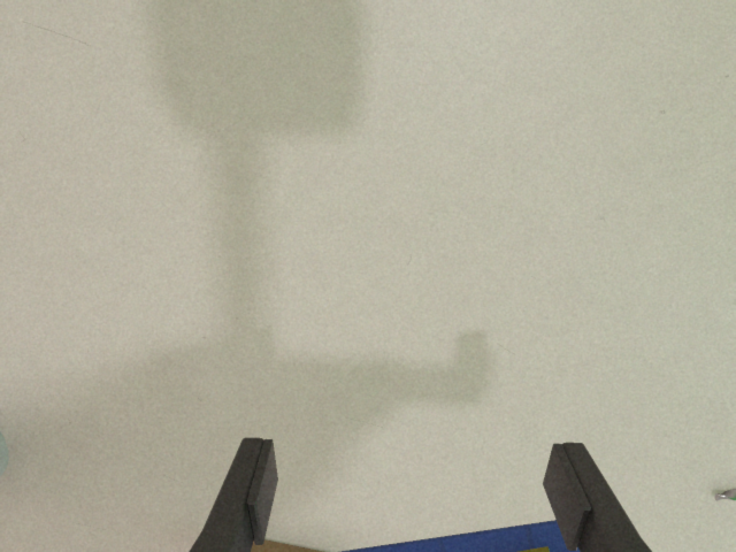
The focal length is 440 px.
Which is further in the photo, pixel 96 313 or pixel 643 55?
pixel 96 313

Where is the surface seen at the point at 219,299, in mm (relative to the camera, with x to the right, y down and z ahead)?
(-59, 9, 174)

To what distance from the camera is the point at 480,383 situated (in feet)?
0.627

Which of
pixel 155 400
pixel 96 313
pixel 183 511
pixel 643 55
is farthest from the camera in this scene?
pixel 183 511

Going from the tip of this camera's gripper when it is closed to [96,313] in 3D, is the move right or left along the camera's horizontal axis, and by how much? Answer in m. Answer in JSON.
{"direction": "left", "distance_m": 0.122}

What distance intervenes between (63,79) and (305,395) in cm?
14.5

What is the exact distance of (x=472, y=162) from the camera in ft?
0.475

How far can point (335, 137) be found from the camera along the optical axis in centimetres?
14.2

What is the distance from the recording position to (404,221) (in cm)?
15.6

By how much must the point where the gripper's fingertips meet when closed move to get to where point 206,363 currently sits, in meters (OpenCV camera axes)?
(-0.081, -0.012, 0.073)

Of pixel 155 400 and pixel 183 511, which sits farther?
pixel 183 511

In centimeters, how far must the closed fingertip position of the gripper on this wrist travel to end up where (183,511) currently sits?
18.7

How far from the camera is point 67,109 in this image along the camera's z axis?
0.462 ft

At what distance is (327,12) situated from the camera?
0.125 metres

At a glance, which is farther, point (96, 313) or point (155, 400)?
point (155, 400)

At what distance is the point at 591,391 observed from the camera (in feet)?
0.628

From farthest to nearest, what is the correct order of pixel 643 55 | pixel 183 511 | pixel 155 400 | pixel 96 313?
pixel 183 511
pixel 155 400
pixel 96 313
pixel 643 55

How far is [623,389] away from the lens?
0.190 m

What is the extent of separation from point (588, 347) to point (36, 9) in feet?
0.719

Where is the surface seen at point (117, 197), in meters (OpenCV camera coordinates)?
(-0.087, -0.027, 0.155)

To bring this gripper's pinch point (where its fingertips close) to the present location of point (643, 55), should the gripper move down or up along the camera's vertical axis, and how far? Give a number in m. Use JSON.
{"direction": "up", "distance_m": 0.113}

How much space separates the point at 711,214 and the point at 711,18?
2.41 inches

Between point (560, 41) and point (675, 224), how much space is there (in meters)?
0.075

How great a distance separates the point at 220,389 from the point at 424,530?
141mm

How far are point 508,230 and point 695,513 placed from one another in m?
0.198

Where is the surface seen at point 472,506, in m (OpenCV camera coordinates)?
(0.055, 0.121, 0.233)

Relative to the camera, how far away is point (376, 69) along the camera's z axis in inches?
5.20
